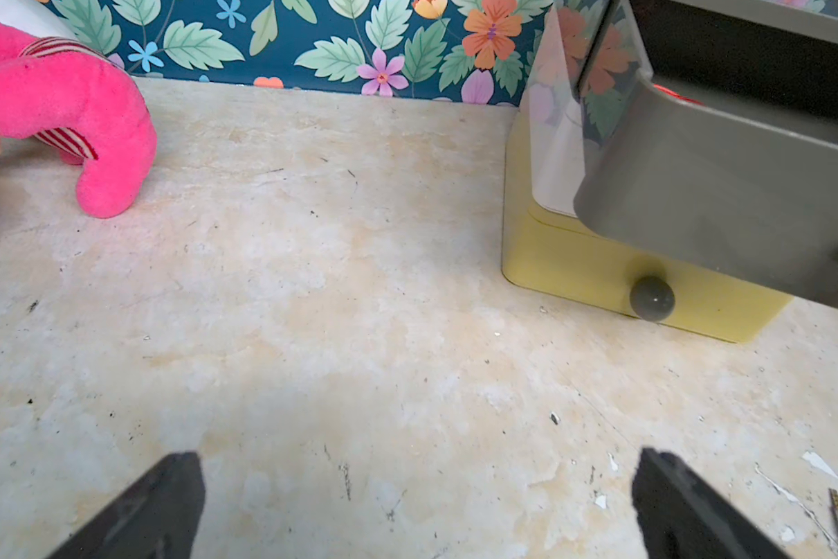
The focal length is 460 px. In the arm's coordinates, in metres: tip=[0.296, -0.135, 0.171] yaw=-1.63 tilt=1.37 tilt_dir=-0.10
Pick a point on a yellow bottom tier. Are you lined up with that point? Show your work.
Yellow bottom tier: at (562, 260)
Spot straight below the gripper: below the image
Error right in the image: about 0.120 m
Error up in the image: about 0.199 m
Image right, in the arm's axes = (cos(yaw), sin(yaw)) = (cos(-1.63), sin(-1.63)) = (-0.059, -0.998)
Image up, in the arm's axes = (-sin(yaw), cos(yaw)) = (0.998, -0.059)
Move = error right * image right + error up * image up = 0.120 * (-0.059, -0.998) + 0.199 * (0.998, -0.059) = (0.192, -0.132) m
Target = tip + move = (0.296, -0.135) + (0.192, -0.132) = (0.488, -0.267) m
Length of the move = sqrt(0.192^2 + (-0.132)^2) = 0.233 m
Lined up (within 0.02 m)? 0.233 >= 0.02, so no
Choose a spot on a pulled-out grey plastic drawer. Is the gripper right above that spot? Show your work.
Pulled-out grey plastic drawer: at (802, 167)
Spot straight below the gripper: below the image
Error right in the image: about 0.117 m
Error up in the image: about 0.084 m
Image right, in the arm's axes = (cos(yaw), sin(yaw)) = (cos(-1.63), sin(-1.63)) = (-0.059, -0.998)
Image up, in the arm's axes = (-sin(yaw), cos(yaw)) = (0.998, -0.059)
Move = error right * image right + error up * image up = 0.117 * (-0.059, -0.998) + 0.084 * (0.998, -0.059) = (0.077, -0.122) m
Target = tip + move = (0.296, -0.135) + (0.077, -0.122) = (0.373, -0.257) m
Length of the move = sqrt(0.077^2 + (-0.122)^2) = 0.144 m
Lined up (within 0.02 m)? 0.144 >= 0.02, so no
